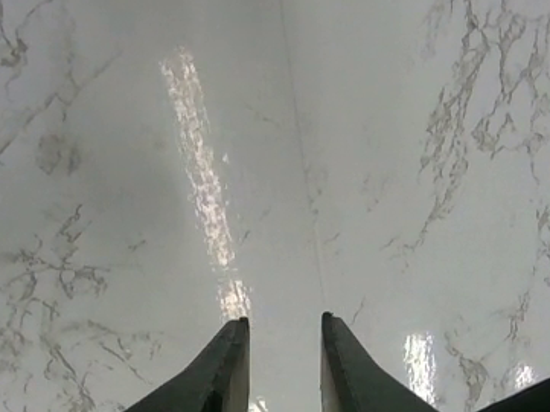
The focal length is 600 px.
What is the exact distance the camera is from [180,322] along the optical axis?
0.21 metres

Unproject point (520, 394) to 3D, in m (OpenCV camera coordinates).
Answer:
(0.127, 0.097, 0.298)

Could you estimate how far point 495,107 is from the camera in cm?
24.0

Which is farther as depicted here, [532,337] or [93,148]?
[532,337]

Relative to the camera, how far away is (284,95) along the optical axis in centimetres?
20.4

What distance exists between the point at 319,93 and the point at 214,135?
40mm

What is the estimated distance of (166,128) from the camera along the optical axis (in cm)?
19.2

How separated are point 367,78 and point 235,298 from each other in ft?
0.30

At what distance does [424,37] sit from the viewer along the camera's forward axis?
0.719 ft

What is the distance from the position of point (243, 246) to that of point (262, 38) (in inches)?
2.75

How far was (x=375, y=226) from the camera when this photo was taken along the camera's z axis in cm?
23.2

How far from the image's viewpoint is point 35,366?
7.64 inches

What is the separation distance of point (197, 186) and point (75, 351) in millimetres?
69

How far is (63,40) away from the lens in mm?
174

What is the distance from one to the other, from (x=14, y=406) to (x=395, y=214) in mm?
154

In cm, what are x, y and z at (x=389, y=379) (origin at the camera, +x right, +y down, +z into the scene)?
(2.0, 3.1, 10.3)

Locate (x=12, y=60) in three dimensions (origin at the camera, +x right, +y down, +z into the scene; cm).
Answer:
(-7.3, -4.0, 17.1)

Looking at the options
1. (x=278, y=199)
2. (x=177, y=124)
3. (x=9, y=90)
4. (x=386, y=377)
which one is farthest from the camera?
(x=278, y=199)

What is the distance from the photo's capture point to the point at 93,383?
0.20m

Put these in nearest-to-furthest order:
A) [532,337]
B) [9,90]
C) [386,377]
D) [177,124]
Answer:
1. [386,377]
2. [9,90]
3. [177,124]
4. [532,337]

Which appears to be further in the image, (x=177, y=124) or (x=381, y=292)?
(x=381, y=292)

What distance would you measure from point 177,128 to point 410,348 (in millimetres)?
140

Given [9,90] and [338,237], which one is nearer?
[9,90]
